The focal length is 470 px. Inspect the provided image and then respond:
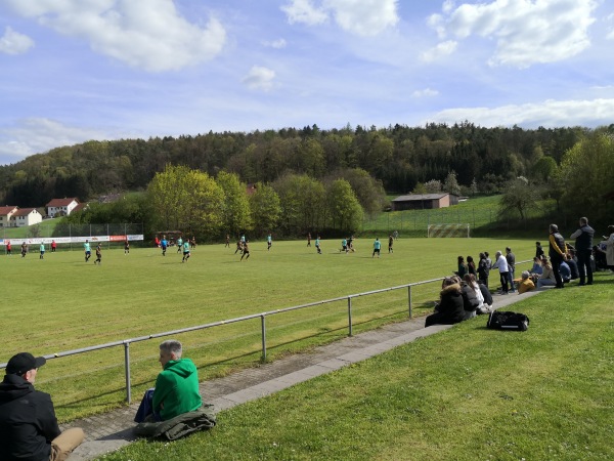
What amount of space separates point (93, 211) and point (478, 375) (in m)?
81.3

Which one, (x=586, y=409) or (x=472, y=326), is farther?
(x=472, y=326)

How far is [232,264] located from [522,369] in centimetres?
2696

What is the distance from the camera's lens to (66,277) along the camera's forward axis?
26.9m

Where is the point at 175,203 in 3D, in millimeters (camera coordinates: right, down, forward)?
(-21347, -4402, 75812)

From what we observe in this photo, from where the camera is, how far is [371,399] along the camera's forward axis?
570cm

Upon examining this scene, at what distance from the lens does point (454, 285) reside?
1032 cm

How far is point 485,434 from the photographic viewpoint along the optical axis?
15.2ft

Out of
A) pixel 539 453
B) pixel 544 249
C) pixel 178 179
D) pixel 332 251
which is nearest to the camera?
pixel 539 453

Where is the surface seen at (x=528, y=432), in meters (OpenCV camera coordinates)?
(2.20, 2.00, 4.63)

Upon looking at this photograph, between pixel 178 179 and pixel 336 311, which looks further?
pixel 178 179

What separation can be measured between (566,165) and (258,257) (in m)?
54.9

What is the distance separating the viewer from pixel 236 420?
205 inches

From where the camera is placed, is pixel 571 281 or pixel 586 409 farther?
pixel 571 281

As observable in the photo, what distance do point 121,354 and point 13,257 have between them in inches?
1756

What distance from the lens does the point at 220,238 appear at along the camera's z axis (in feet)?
253

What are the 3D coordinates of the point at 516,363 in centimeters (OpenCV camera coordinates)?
(304, 193, 679)

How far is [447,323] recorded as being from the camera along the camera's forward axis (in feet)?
33.6

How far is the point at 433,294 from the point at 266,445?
1363 cm

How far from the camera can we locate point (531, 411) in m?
5.13

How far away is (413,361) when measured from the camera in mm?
7219

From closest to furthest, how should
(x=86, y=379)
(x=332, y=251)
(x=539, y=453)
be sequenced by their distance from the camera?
(x=539, y=453) < (x=86, y=379) < (x=332, y=251)

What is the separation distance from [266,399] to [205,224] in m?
71.9
